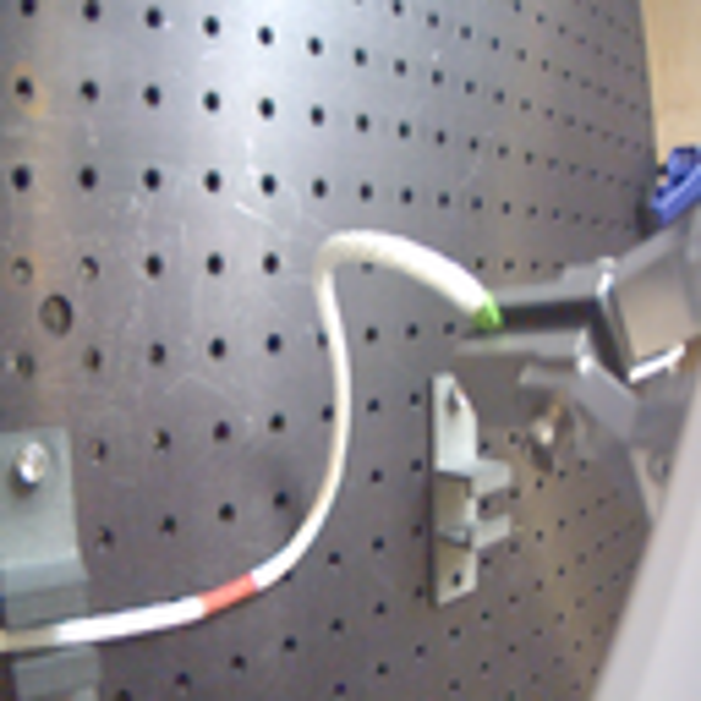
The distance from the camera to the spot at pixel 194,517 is 21.4 cm.
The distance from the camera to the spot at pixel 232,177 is 22.2 cm.
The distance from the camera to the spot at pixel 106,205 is 19.3 cm.
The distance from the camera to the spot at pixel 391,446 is 26.9 cm.
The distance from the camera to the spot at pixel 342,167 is 25.2 cm.
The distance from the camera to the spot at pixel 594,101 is 37.7 cm.
